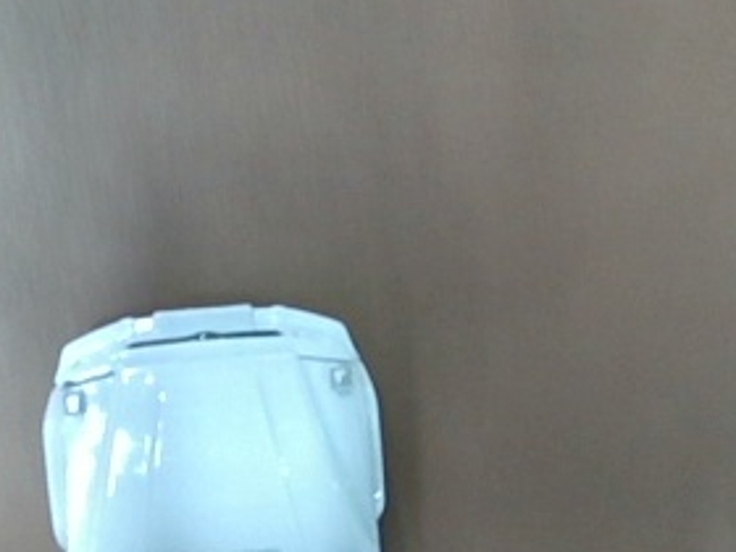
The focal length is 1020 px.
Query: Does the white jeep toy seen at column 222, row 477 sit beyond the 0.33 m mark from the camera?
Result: no
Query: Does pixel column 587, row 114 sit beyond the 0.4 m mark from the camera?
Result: no
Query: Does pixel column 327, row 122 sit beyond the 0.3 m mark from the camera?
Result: no
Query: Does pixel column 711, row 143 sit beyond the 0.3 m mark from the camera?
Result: no
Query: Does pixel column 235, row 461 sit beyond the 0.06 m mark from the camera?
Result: yes
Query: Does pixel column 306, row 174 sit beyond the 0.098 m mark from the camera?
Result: yes
